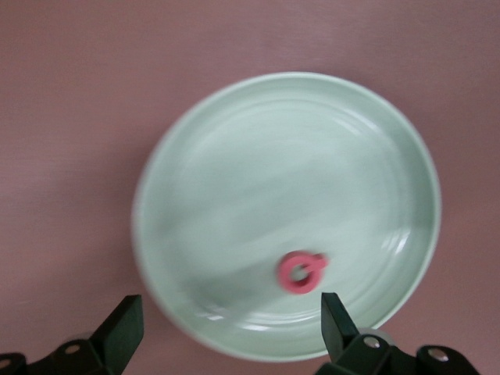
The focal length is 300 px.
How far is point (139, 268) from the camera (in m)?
0.220
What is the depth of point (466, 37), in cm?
19.8
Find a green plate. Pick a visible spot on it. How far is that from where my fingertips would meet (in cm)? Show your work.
Where the fingertips would meet: at (231, 298), depth ≈ 16.4 cm
Green plate: at (289, 162), depth ≈ 20.6 cm
Forward = object depth - fingertip depth = 20.6 - 16.4 = 4.2 cm
Right of the fingertips ≈ 3.6 cm
Down from the fingertips ≈ -7.8 cm
Distance = √(forward² + right² + down²) = √(4.2² + 3.6² + (-7.8)²) = 9.6 cm
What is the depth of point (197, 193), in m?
0.207
